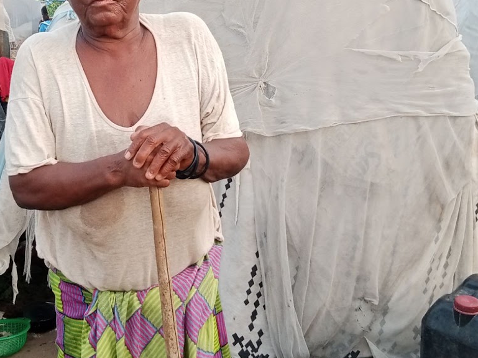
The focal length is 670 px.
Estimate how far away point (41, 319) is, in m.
4.691
